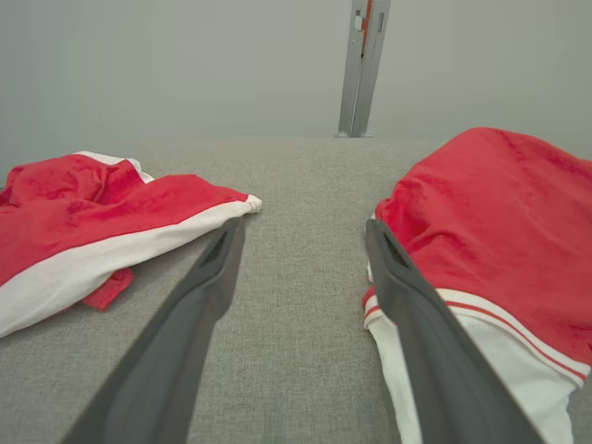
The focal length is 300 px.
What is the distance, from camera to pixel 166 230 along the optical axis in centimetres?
23.4

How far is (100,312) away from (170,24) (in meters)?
0.603

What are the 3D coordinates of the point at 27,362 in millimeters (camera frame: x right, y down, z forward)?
(-174, 91, 189)

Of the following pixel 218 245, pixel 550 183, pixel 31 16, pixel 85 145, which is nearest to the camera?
pixel 218 245

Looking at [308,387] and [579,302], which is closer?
[308,387]

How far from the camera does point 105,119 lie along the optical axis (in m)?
0.703

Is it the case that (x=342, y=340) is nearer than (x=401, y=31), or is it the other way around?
(x=342, y=340)

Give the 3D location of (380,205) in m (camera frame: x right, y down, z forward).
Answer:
(0.076, -0.015, 0.268)

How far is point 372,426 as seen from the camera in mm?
171

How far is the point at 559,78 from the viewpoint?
671mm

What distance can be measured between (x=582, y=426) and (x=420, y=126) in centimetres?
69.2

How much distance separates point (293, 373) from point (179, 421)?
0.137 metres

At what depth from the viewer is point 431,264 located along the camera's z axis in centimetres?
20.5

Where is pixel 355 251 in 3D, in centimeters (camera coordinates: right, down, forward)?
(5.1, 2.5, 26.0)

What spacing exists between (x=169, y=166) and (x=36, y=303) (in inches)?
8.22

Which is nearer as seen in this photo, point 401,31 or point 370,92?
point 401,31

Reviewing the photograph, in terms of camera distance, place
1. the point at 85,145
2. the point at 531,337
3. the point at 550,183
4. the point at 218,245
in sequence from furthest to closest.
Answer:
the point at 85,145, the point at 550,183, the point at 531,337, the point at 218,245

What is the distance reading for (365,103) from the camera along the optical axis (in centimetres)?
70.4

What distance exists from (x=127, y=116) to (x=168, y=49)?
197 millimetres

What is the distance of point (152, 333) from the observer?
6.5cm

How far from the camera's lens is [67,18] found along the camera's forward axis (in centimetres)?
56.3

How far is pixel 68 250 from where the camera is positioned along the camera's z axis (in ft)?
0.670

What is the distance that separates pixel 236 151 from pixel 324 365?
0.291 metres
